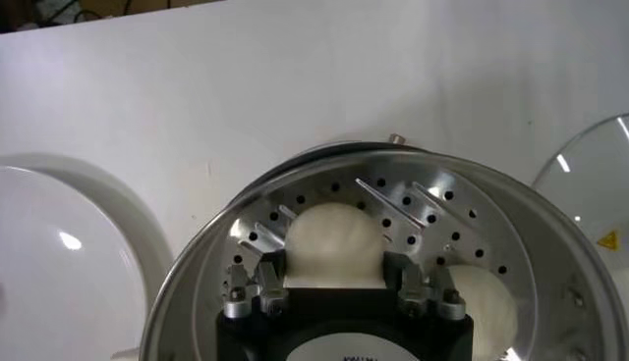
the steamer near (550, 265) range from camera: 9.2 in
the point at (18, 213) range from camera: 15.1 in
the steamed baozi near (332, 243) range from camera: 8.8 in
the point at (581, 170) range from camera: 15.9 in
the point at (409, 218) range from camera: 10.0 in
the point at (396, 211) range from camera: 10.0 in
